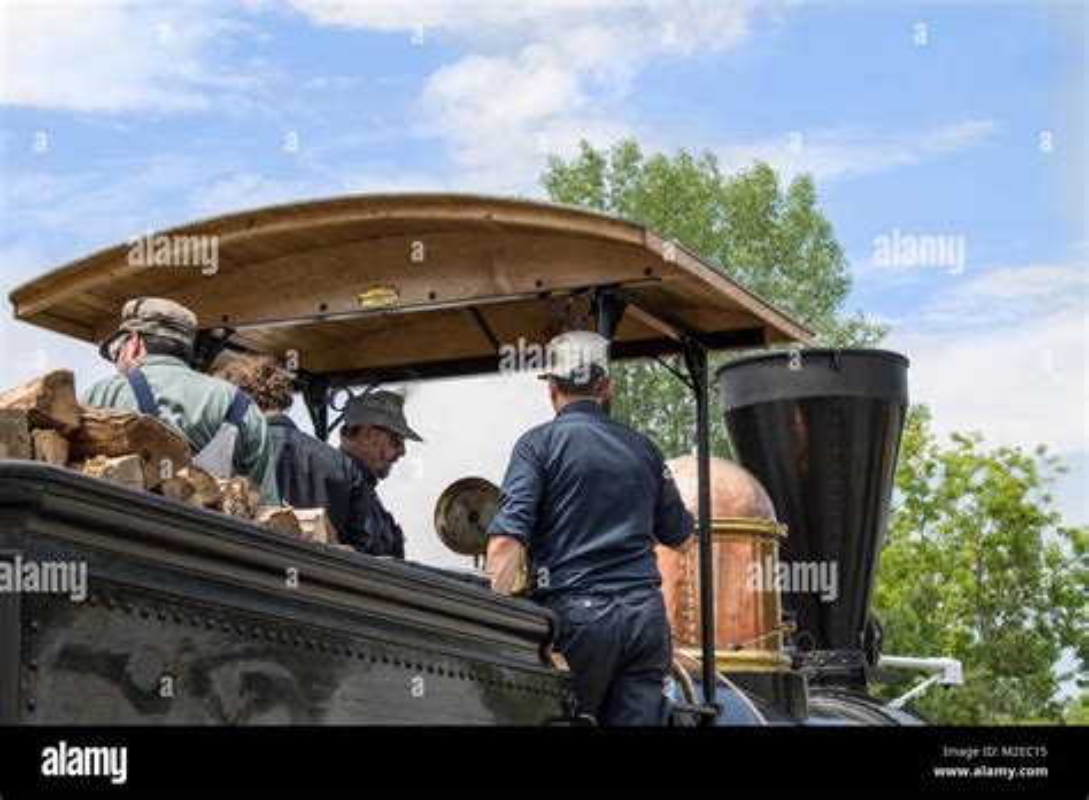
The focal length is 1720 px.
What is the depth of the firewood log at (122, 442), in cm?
375.6
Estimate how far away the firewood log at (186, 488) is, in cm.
388.9
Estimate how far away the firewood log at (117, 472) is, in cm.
364.9
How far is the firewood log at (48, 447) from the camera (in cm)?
363.3
